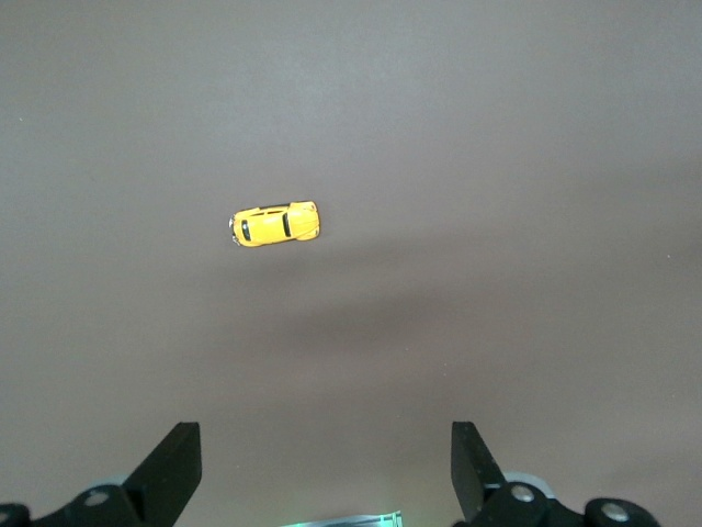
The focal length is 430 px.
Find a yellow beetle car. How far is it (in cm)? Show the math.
Position in the image: (274, 224)
Edges: (231, 230), (318, 218)
Size in the image = sqrt((318 - 231)^2 + (230 - 218)^2) = 88 px
True size ≈ 10.9 cm
Depth = focal length * true size / size in the image = 430 * 10.9 / 88 = 53.3 cm
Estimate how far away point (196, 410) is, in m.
0.604
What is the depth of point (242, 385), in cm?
59.8
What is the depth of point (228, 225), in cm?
54.1
